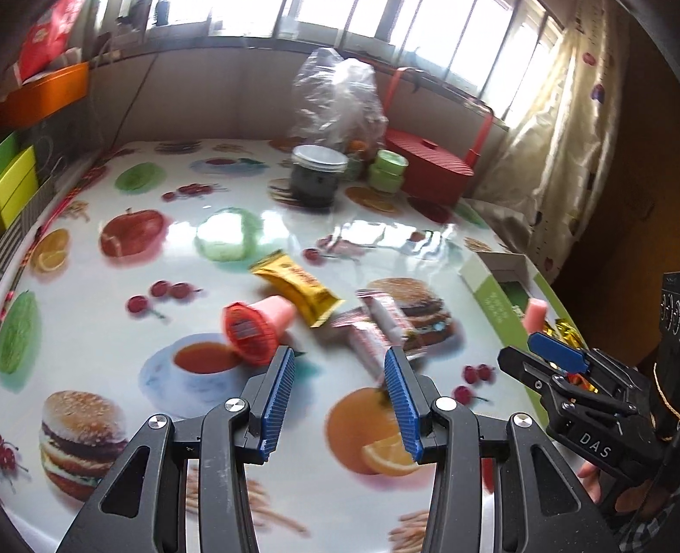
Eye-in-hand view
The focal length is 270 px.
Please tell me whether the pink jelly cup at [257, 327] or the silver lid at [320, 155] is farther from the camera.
silver lid
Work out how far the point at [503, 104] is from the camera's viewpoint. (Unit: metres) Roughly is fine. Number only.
0.59
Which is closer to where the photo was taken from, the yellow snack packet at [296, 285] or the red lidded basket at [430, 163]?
yellow snack packet
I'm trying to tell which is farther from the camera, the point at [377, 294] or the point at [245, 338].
point at [377, 294]
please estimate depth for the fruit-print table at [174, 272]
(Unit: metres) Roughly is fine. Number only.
0.21
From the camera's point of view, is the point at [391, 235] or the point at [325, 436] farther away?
point at [391, 235]
